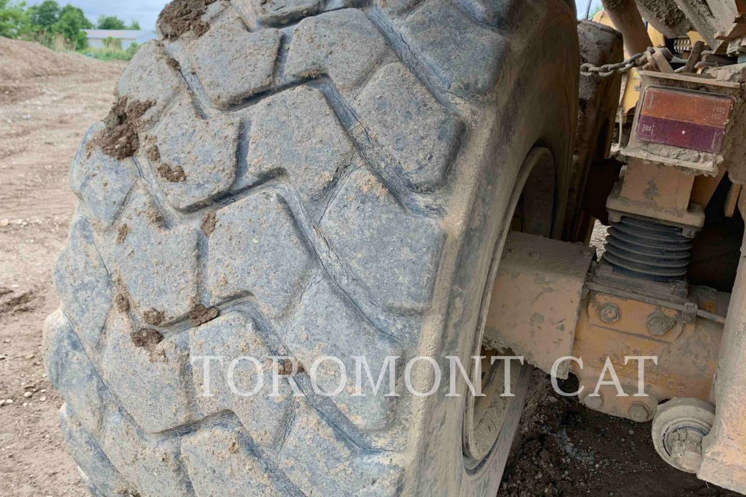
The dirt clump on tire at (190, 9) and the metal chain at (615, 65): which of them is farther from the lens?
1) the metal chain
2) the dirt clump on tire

1

